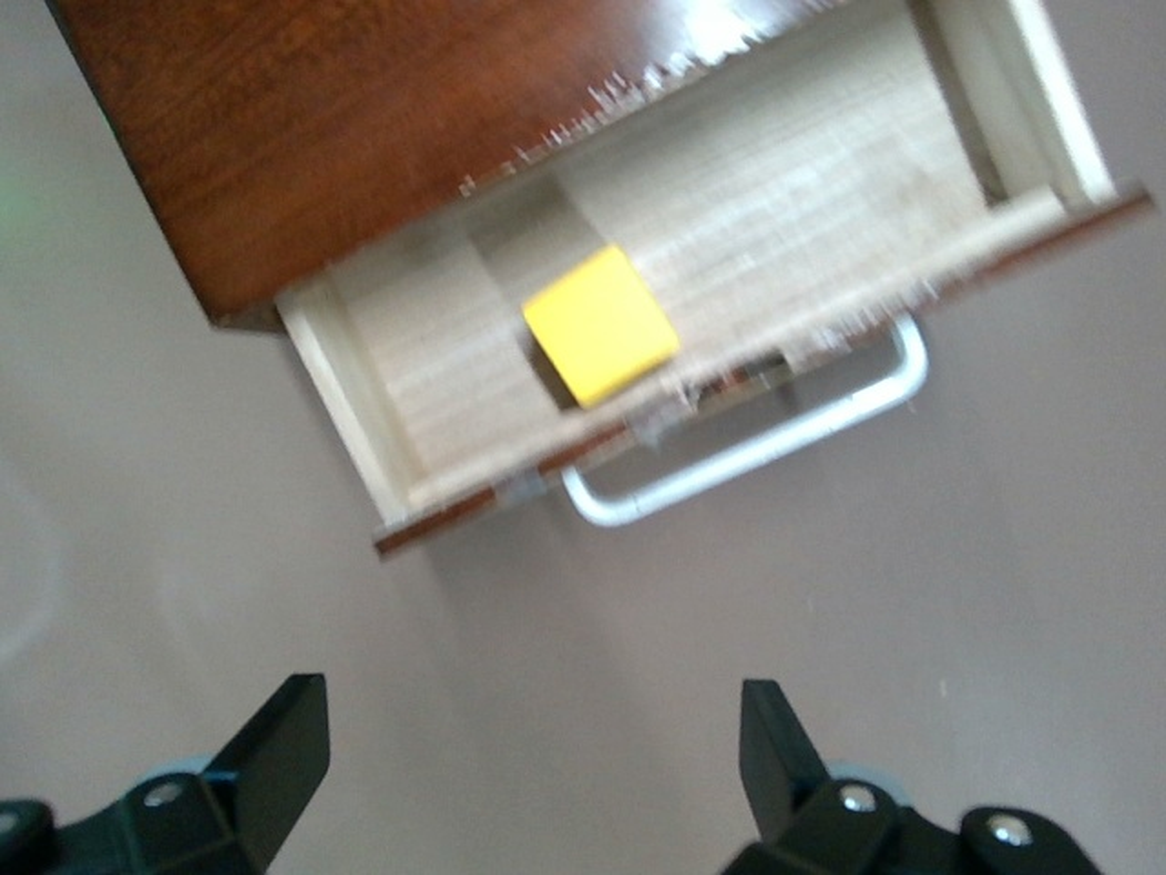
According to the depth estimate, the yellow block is 28.9 cm from the camera.
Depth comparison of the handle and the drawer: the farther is the handle.
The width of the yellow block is 4.9 cm.
